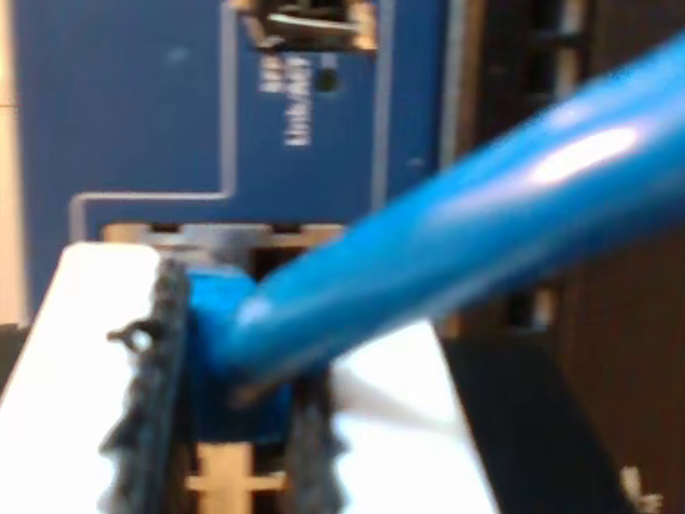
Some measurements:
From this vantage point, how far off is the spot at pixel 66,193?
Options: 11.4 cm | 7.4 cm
11.4 cm
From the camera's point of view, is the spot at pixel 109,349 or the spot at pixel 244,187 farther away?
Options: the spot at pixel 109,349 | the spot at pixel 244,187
the spot at pixel 244,187
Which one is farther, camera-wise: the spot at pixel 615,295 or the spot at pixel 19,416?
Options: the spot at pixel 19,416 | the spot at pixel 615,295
the spot at pixel 615,295
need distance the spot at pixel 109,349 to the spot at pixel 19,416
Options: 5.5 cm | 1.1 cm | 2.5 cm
1.1 cm
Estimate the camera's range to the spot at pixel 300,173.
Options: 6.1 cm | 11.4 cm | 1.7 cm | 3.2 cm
11.4 cm
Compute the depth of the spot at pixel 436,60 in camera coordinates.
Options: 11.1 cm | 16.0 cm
11.1 cm
